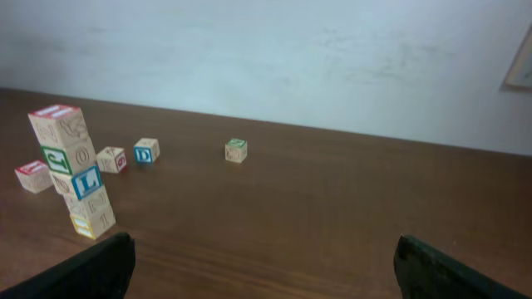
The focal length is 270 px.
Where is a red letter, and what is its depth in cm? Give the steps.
Pixel: (32, 176)
Opposite edges: (28, 163), (40, 191)
Apparent size = sqrt((40 - 28)^2 + (191 - 163)^2) = 30 px
Physical size ≈ 4.4 cm
Depth = focal length * physical size / apparent size = 270 * 4.4 / 30 = 39.6 cm
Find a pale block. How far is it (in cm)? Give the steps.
Pixel: (111, 159)
Opposite edges: (111, 146), (111, 173)
Apparent size = 173 - 146 = 27 px
Physical size ≈ 4.3 cm
Depth = focal length * physical size / apparent size = 270 * 4.3 / 27 = 43.0 cm
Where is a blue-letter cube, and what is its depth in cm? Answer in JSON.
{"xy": [146, 149], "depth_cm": 44.5}
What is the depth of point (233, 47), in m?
0.578
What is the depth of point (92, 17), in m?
0.607
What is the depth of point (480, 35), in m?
0.481
